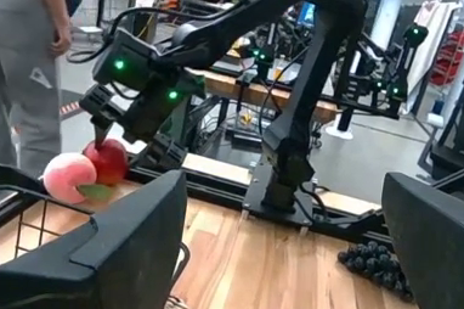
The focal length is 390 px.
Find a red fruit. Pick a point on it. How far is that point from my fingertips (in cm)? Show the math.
Where the fingertips would meet: pixel (292, 191), depth: about 11.0 cm
Red fruit: pixel (106, 155), depth: about 66.2 cm
Forward = object depth - fingertip depth = 66.2 - 11.0 = 55.2 cm
Right of the fingertips: about -26.3 cm
Down from the fingertips: about 3.6 cm
Distance = sqrt(forward^2 + right^2 + down^2) = sqrt(55.2^2 + (-26.3)^2 + 3.6^2) = 61.3 cm
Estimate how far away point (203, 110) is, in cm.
232.5
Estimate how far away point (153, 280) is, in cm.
8.0
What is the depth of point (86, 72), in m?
3.997
